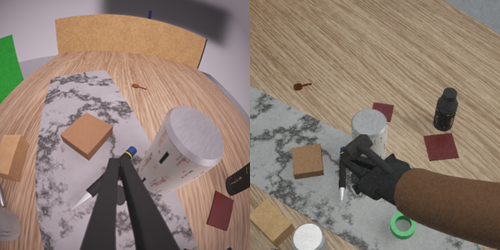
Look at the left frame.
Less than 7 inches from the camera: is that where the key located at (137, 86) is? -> no
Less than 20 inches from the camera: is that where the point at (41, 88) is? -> yes
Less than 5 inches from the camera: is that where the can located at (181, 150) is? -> yes
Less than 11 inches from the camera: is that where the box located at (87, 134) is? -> yes
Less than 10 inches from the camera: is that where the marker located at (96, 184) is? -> yes
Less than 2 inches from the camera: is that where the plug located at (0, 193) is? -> no
